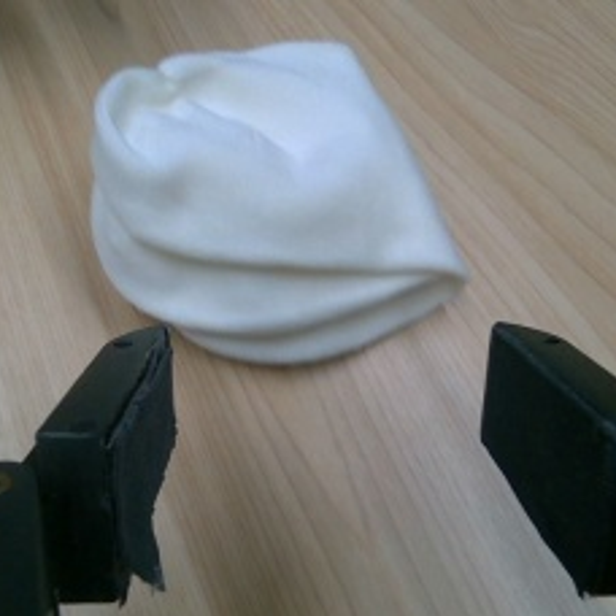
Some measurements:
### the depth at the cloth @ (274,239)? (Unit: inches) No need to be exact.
Approx. 6 inches

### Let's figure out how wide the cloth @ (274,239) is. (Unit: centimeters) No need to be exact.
Approx. 9 centimeters

